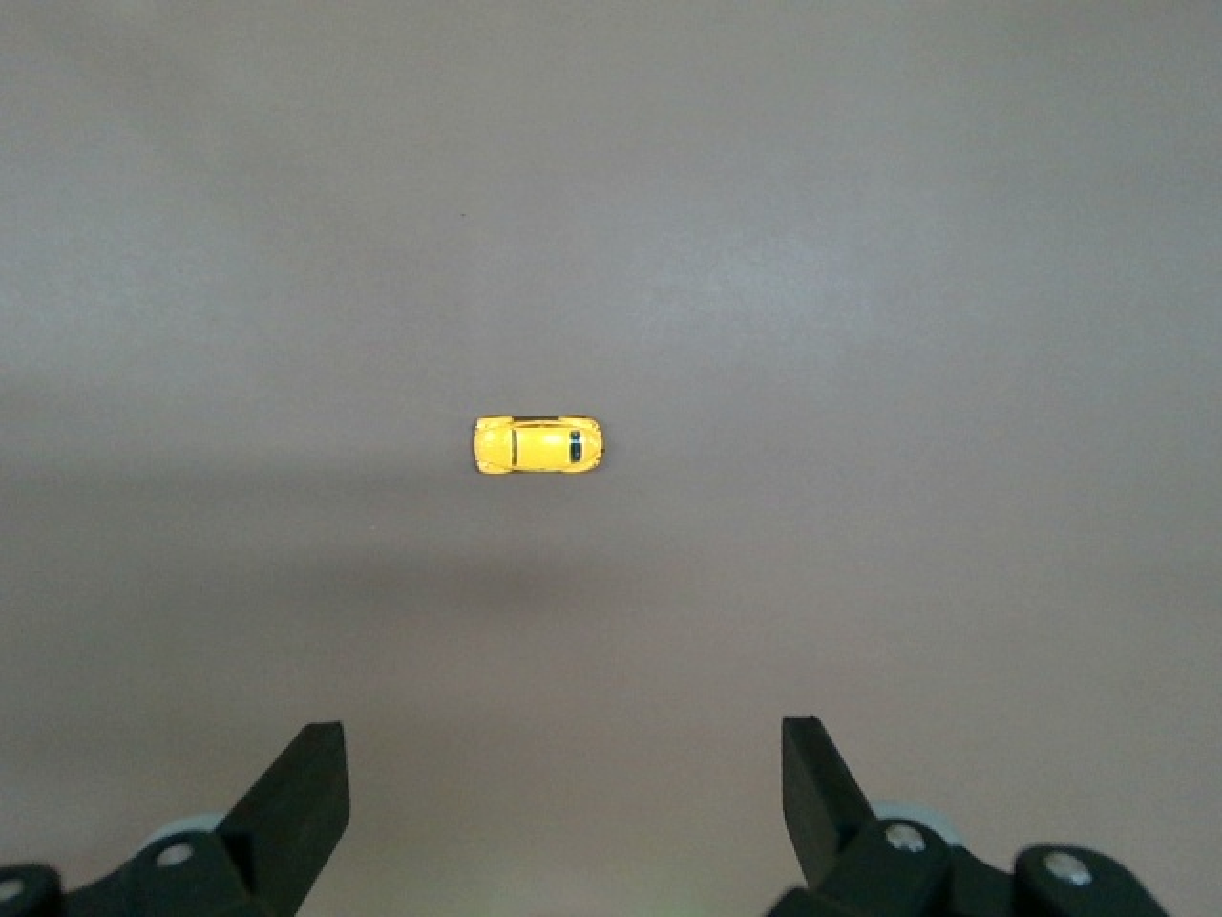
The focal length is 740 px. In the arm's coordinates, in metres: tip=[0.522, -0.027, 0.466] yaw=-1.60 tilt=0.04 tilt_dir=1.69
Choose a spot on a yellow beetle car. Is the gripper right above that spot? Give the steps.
Yellow beetle car: at (510, 444)
Spot straight below the gripper: (617, 464)
Gap right in the image ≈ -0.084 m
Gap up in the image ≈ 0.022 m
Image right, in the arm's axes = (cos(yaw), sin(yaw)) = (cos(-1.60), sin(-1.60)) = (-0.029, -1.000)
Image up, in the arm's axes = (-sin(yaw), cos(yaw)) = (1.000, -0.029)
Move = gap right × image right + gap up × image up = -0.084 × (-0.029, -1.000) + 0.022 × (1.000, -0.029) = (0.024, 0.083) m
Goal = tip + move = (0.522, -0.027) + (0.024, 0.083) = (0.546, 0.056) m
Distance to move = √(0.024² + 0.083²) = 0.086 m
Lined up (within 0.02 m)? 0.086 ≥ 0.02, so no
